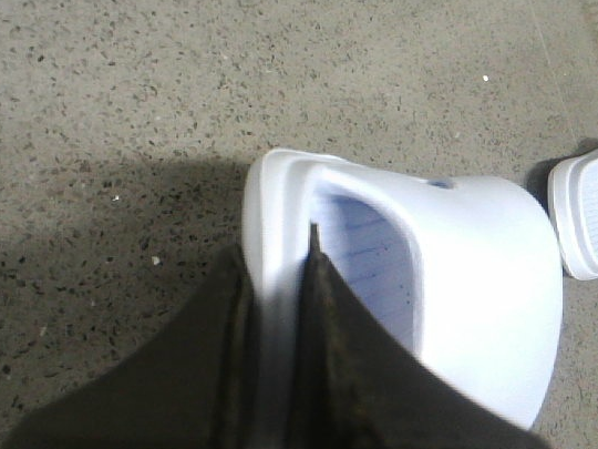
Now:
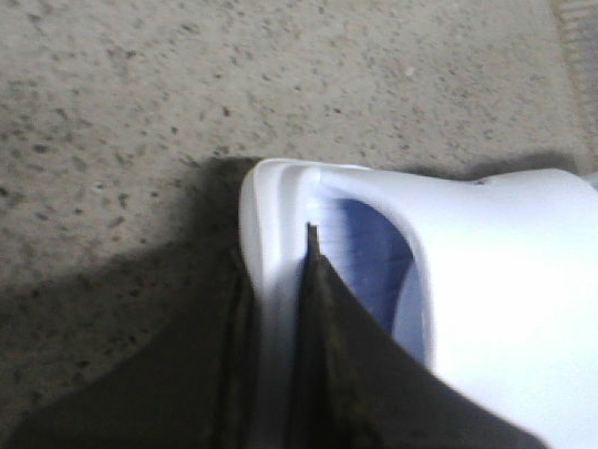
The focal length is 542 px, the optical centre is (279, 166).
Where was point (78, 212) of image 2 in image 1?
hidden
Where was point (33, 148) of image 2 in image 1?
hidden
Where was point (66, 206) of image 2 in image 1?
hidden
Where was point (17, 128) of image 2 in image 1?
hidden
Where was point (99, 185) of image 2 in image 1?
hidden
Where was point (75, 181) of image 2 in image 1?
hidden
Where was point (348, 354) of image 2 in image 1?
on the gripper
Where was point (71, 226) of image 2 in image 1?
hidden
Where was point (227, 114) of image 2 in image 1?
hidden
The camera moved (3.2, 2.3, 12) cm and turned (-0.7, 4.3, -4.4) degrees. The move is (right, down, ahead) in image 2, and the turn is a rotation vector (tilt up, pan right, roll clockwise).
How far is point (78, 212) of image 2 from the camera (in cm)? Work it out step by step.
Same point in image 1: hidden, so can't triangulate
Depth by eye ~ 12.1 cm
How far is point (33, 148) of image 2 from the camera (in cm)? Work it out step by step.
Same point in image 1: hidden, so can't triangulate
Depth by eye ~ 11.8 cm
